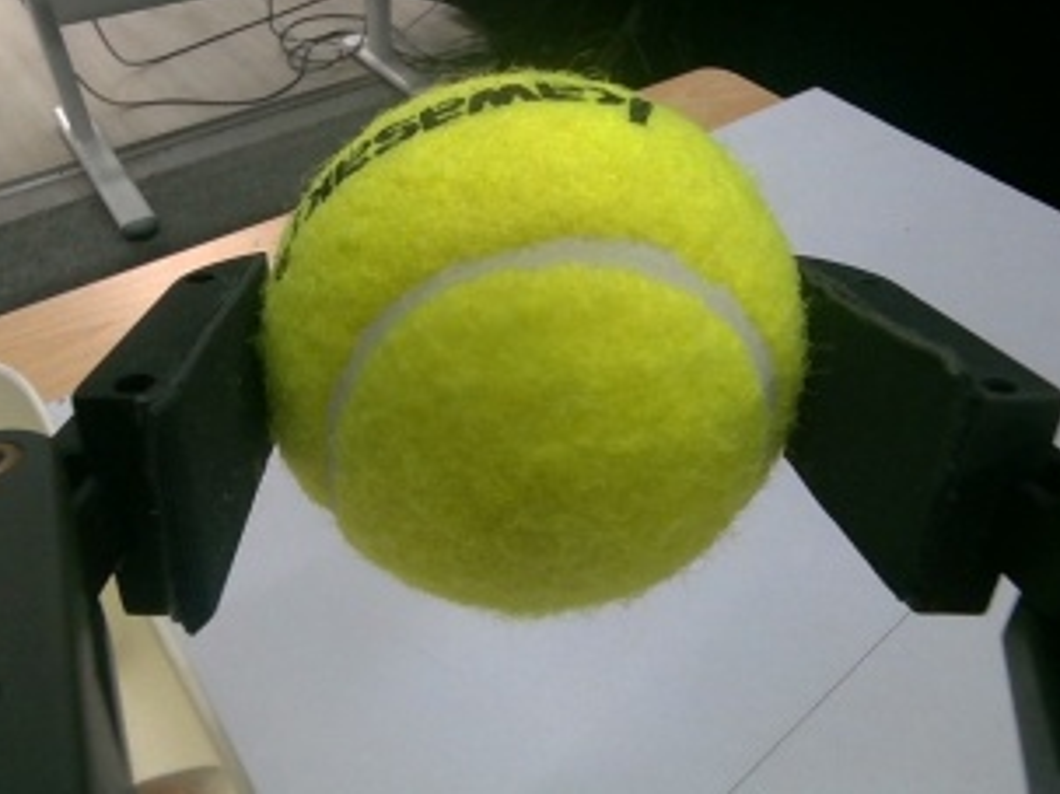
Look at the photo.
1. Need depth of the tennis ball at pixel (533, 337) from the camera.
Maybe 6.2 centimeters.
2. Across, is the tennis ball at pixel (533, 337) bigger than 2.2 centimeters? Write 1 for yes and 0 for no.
1
